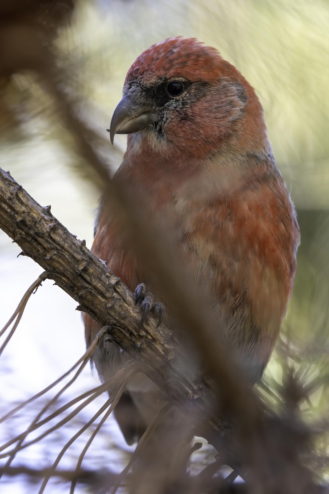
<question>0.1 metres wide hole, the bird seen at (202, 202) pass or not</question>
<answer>Yes</answer>
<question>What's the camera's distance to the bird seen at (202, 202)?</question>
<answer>It's 25.0 centimetres away.</answer>
